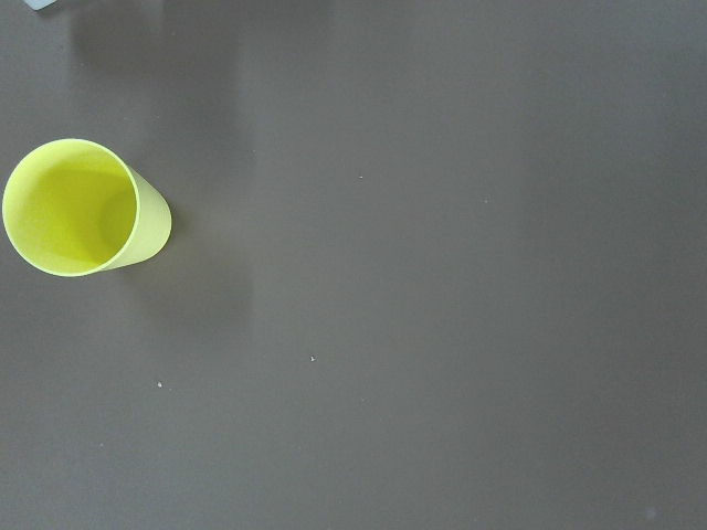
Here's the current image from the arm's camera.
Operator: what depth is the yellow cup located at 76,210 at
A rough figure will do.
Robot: 0.33 m
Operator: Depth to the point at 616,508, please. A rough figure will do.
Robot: 0.36 m
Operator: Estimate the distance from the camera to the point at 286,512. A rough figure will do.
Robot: 0.36 m
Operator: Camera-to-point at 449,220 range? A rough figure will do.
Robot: 0.36 m
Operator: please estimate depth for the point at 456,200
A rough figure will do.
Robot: 0.36 m
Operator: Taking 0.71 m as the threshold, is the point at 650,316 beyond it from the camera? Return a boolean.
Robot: false
